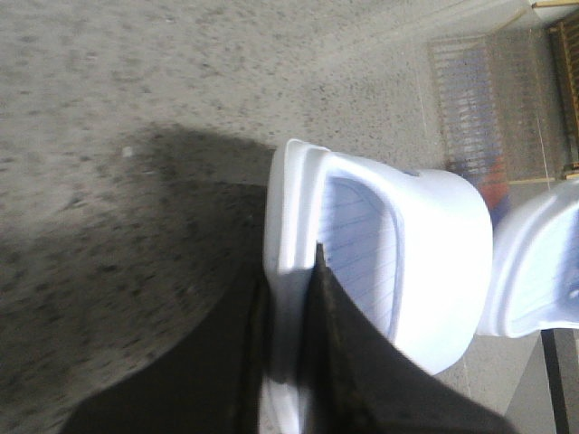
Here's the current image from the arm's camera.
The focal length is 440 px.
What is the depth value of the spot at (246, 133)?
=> 20.4 cm
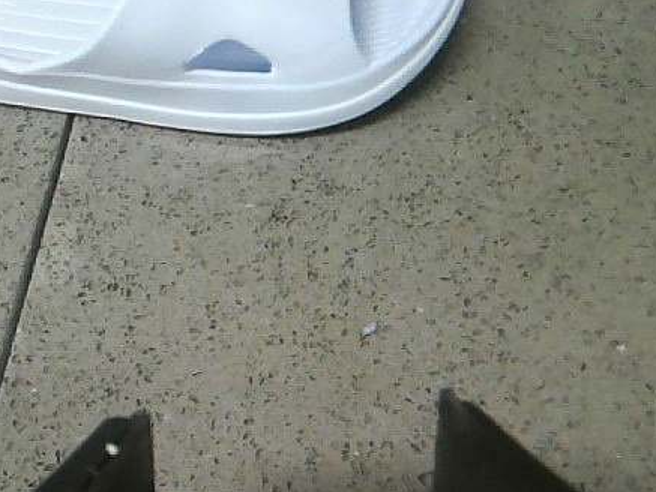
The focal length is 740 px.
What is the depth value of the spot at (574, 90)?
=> 30.3 cm
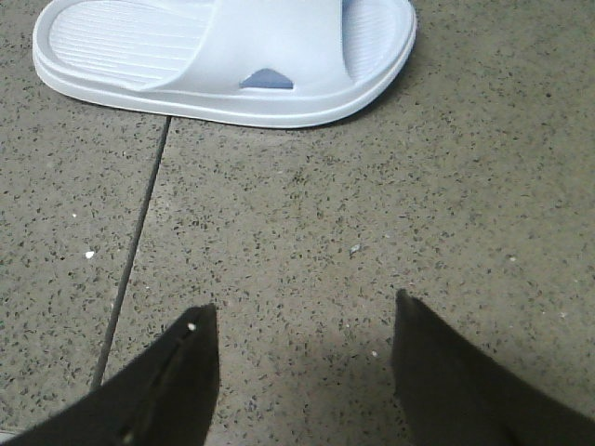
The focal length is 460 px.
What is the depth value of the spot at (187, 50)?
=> 28.5 cm
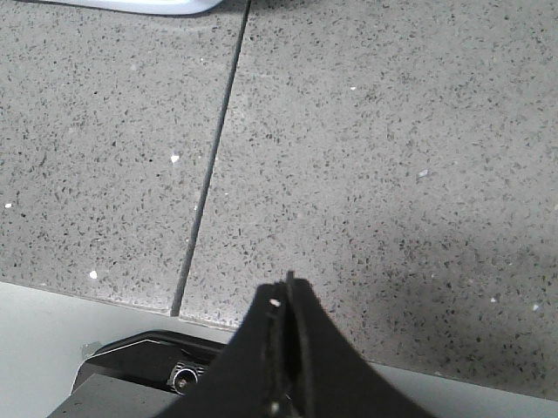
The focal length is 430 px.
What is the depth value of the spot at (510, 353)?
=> 21.0 cm
